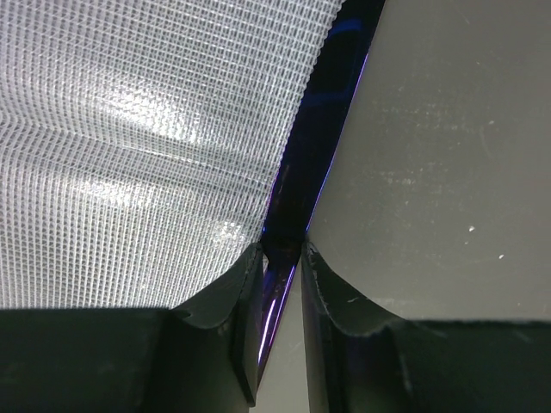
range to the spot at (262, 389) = 18.9 centimetres.
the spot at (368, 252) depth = 15.0 centimetres.
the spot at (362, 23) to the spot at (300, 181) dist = 6.0 centimetres.
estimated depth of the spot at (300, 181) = 13.6 centimetres.
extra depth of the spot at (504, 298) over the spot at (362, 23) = 4.5 centimetres.
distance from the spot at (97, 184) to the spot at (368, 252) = 12.0 centimetres.
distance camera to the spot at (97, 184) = 13.8 centimetres.
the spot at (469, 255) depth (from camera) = 14.9 centimetres.
